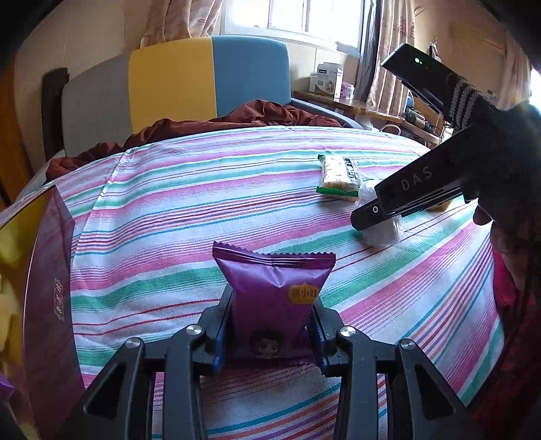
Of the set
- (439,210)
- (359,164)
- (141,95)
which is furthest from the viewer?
(141,95)

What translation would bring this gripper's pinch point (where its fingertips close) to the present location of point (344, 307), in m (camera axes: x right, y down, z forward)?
(0.049, 0.011, -0.008)

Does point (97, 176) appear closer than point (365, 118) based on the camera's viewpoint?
Yes

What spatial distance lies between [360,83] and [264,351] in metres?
1.829

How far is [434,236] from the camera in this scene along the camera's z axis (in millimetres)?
182

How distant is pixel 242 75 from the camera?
71.4cm

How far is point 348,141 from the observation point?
15.36 inches

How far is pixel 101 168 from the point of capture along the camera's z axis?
0.875ft

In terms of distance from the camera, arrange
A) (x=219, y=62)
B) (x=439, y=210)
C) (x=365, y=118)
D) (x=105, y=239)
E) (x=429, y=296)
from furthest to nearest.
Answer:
(x=365, y=118) > (x=219, y=62) > (x=439, y=210) > (x=105, y=239) > (x=429, y=296)

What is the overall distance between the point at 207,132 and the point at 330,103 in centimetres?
79.6

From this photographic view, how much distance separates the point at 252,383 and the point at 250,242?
0.334ft

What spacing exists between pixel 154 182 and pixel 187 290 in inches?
6.55

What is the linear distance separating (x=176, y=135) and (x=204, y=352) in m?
0.418

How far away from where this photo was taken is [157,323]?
0.105 meters

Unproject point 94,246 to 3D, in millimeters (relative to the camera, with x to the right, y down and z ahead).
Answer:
(-166, 9, 145)

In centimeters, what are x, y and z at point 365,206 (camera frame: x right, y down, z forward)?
(8.0, -2.5, 15.8)

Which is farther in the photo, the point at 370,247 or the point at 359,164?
the point at 359,164

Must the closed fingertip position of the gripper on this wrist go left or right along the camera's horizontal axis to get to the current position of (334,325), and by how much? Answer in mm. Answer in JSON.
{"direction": "right", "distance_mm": 28}

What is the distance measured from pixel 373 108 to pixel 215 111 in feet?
3.152

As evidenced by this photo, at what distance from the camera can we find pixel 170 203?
19.2 cm

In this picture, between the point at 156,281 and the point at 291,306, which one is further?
the point at 156,281

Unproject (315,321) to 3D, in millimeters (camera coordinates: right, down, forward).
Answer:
(20, 36, 82)

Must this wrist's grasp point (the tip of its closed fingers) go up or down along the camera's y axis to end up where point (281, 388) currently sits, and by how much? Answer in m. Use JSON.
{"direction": "down", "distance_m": 0.042}

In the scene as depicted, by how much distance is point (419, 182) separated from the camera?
0.081 m

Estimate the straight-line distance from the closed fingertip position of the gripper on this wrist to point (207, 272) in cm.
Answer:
4.3

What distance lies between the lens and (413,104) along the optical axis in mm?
1364

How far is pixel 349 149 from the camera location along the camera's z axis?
1.163ft
